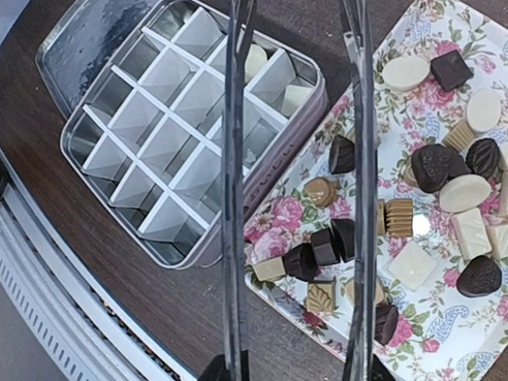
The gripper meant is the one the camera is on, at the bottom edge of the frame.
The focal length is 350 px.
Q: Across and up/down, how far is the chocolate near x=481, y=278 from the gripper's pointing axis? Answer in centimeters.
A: Right: 13.3 centimeters, then down: 6.2 centimeters
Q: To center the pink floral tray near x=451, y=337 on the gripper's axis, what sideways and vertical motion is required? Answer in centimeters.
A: Right: 12.0 centimeters, then down: 11.1 centimeters
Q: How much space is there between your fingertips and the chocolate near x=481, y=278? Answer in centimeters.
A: Around 18.3 centimeters
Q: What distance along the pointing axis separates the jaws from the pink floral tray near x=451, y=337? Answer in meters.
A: Around 0.099 meters
